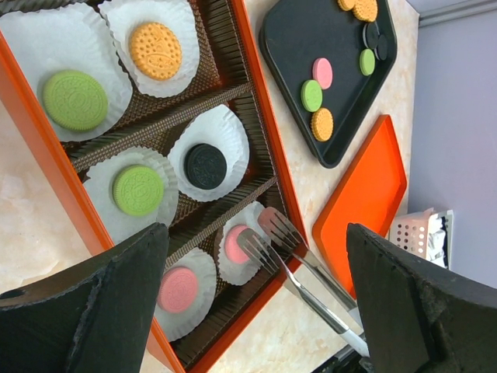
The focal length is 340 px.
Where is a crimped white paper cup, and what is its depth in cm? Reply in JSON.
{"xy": [59, 39], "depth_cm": 24.3}
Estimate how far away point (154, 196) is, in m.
0.30
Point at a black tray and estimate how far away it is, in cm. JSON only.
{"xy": [308, 31], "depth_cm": 47.3}
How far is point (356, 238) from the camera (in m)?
0.13
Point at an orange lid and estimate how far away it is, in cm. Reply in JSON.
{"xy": [367, 194], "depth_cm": 64.6}
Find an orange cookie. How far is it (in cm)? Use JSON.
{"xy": [154, 48], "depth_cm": 28.9}
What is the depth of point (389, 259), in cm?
10.0
